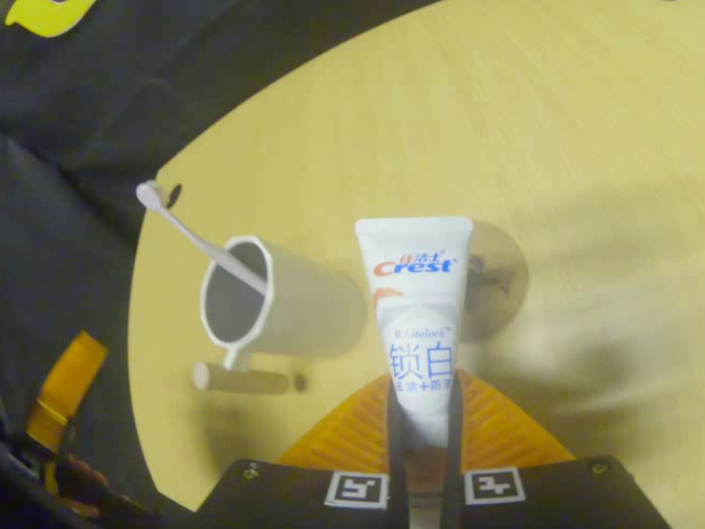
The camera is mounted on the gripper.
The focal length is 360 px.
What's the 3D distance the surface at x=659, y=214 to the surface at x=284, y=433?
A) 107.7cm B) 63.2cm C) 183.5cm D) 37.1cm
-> D
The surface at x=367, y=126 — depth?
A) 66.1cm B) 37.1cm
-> B
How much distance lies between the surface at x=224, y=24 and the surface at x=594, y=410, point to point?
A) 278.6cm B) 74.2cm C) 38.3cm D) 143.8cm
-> B
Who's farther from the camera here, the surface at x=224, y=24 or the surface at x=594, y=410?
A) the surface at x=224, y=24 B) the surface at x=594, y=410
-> A
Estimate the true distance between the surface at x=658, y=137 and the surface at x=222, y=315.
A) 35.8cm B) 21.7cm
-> A
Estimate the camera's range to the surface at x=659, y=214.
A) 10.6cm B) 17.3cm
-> B
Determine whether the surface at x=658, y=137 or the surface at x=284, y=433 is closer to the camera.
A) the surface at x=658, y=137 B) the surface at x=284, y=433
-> A
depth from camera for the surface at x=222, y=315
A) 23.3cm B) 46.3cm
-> A
